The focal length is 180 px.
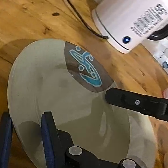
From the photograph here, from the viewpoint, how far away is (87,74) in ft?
0.663

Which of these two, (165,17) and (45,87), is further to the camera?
(165,17)

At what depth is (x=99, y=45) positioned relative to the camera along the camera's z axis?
0.373 meters

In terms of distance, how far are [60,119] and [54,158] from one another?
0.079m

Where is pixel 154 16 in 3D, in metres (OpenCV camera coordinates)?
(0.168, -0.140, 0.354)

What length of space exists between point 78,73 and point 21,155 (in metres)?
0.105

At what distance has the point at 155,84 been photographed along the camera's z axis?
524 mm

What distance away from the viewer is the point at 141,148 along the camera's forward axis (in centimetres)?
29.7

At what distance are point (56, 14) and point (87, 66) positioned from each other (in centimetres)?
16.7

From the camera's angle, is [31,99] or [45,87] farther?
[45,87]

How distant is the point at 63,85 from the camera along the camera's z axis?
0.572ft

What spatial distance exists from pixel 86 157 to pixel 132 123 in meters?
0.244

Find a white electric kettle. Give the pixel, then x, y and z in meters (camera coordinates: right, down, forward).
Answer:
(138, 11), at (0.128, -0.148, 0.353)

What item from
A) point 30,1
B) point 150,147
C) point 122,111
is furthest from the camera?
point 150,147

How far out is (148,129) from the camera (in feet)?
1.077

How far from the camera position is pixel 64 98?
0.556 feet

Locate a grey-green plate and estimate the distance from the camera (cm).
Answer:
[54, 87], 16.5 cm

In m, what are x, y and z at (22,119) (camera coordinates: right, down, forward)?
(-0.042, 0.026, 0.117)

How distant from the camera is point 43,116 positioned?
0.114 m
